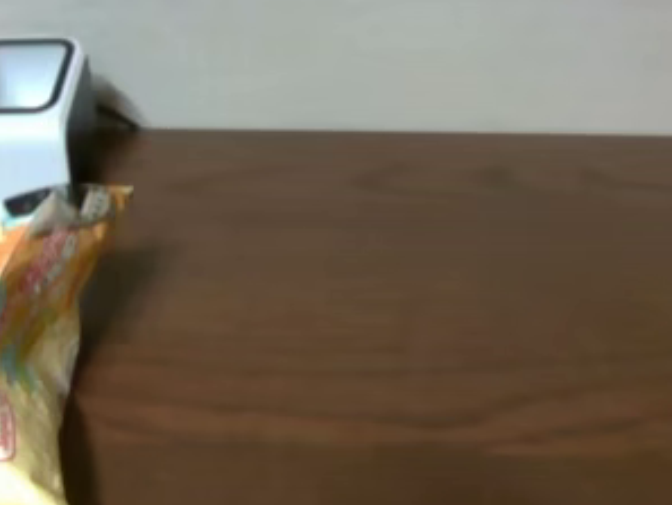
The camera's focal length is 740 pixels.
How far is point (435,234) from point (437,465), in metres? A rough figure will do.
0.19
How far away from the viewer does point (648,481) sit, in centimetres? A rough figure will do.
30
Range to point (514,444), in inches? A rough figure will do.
13
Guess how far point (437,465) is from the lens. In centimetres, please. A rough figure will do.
31
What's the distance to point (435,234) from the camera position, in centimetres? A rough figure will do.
47
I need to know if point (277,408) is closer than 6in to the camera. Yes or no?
no
